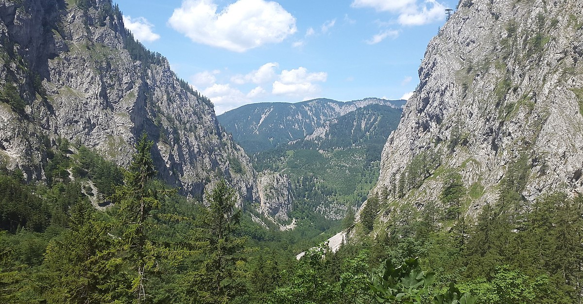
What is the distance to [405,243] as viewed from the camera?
55.0m

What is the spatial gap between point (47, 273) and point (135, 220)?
12592mm

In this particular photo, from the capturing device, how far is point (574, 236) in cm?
3912

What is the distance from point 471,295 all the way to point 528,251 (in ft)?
152

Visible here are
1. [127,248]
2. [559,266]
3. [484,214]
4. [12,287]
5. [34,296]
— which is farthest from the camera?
[484,214]

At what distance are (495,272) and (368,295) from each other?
2205cm

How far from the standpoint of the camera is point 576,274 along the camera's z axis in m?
36.8

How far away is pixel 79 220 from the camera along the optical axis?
26.0m

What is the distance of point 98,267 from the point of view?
20.7 m

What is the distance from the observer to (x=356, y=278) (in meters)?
18.7

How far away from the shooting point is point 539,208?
194 feet

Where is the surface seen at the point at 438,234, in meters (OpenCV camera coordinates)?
(36.23, 20.48, 76.75)

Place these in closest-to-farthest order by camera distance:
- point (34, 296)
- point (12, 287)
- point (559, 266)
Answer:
1. point (12, 287)
2. point (34, 296)
3. point (559, 266)

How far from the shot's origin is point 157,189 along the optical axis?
21.0m

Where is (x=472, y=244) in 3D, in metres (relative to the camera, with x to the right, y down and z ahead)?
(30.53, 15.57, 52.53)

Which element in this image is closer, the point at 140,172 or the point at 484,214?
the point at 140,172

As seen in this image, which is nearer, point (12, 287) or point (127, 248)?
point (127, 248)

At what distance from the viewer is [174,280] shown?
4931 centimetres

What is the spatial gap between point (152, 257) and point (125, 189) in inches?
183

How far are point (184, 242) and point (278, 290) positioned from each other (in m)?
8.62

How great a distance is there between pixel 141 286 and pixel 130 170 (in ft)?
26.2

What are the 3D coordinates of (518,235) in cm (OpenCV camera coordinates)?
(3248, 1202, 4453)

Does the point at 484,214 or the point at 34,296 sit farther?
the point at 484,214
